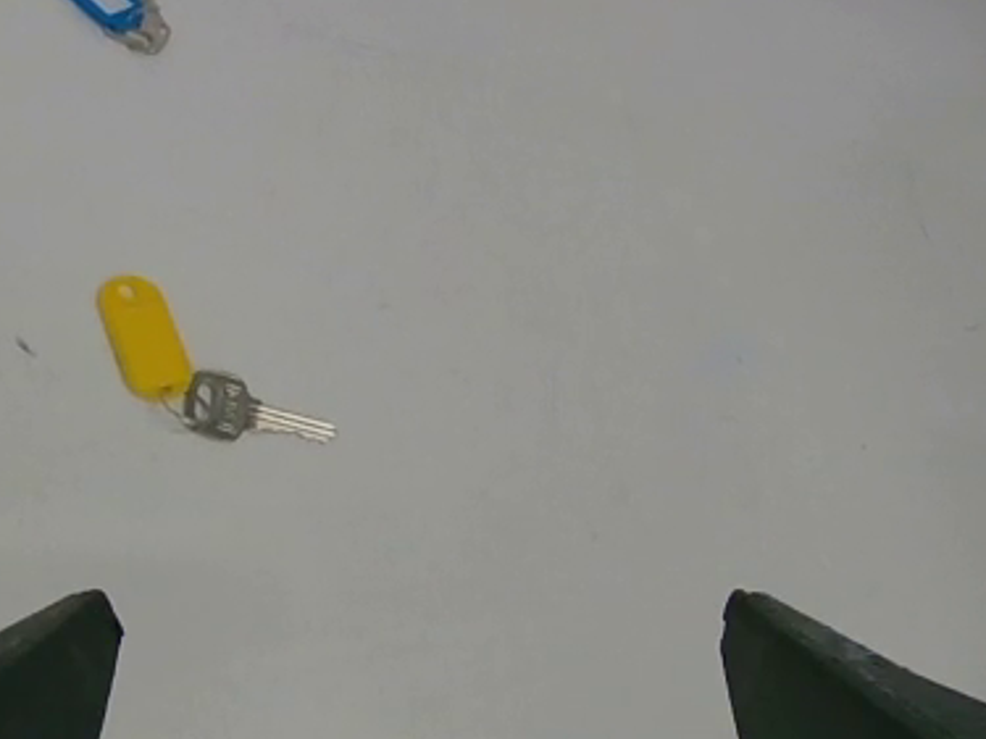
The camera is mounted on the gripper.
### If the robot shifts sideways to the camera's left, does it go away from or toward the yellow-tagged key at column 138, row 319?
toward

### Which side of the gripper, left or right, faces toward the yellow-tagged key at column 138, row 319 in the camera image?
left

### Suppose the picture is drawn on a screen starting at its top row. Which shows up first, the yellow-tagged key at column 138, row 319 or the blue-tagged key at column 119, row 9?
the blue-tagged key

